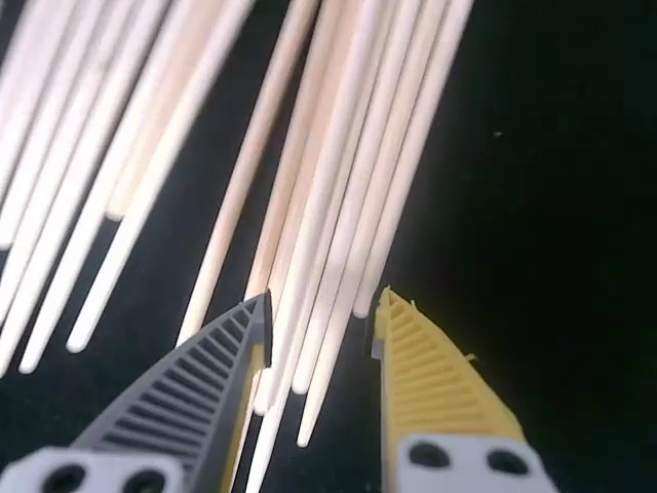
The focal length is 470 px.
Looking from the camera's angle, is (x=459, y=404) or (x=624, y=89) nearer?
(x=459, y=404)

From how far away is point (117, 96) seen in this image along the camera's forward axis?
14.1 centimetres

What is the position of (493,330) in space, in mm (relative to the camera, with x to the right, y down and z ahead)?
(56, 29, 149)

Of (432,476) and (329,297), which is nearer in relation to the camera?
(432,476)

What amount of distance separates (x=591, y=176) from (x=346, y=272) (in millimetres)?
77

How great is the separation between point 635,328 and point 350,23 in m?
0.126

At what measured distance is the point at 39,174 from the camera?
0.147m

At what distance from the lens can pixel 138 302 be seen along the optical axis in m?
0.156

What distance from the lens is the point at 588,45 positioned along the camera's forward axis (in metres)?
0.130

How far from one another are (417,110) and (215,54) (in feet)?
0.201

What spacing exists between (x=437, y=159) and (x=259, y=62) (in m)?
0.060

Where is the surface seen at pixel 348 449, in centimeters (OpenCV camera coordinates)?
(1.1, 7.2, 16.1)

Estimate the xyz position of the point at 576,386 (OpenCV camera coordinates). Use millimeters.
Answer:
(83, 47, 151)

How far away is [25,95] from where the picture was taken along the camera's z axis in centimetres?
14.1

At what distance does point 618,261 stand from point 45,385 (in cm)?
19.4

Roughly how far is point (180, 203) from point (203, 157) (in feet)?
0.055

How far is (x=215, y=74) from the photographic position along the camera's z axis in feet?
0.457

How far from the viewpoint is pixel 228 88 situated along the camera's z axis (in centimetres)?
14.0

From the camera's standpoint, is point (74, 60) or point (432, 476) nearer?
point (432, 476)

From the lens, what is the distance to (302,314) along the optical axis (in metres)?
0.144

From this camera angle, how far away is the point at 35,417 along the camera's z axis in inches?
6.64
